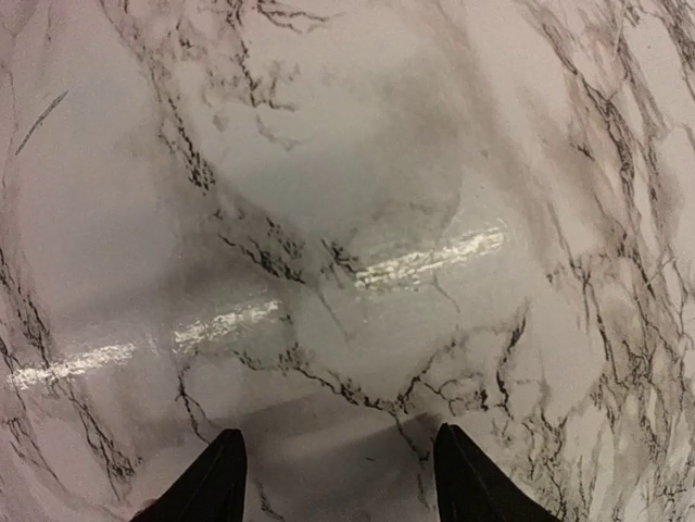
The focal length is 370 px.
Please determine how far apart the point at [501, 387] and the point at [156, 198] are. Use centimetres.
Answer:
~11.2 cm
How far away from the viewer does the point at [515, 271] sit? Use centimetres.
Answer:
~9.9 cm
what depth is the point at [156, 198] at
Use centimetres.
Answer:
~9.5 cm
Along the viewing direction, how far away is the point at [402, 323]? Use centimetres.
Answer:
~9.7 cm
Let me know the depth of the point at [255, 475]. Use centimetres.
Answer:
~9.5 cm
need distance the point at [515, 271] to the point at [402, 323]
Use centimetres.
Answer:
~3.6 cm
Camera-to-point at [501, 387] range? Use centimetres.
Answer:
~9.8 cm
